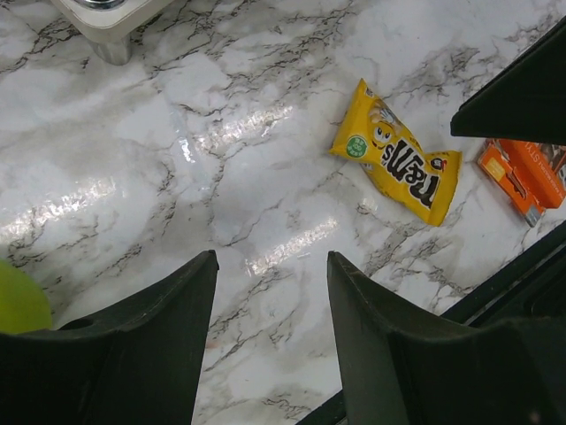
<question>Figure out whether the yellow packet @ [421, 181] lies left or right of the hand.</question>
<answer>right</answer>
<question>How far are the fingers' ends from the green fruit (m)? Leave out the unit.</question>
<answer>0.120</answer>
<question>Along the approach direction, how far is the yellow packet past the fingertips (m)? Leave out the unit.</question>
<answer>0.119</answer>
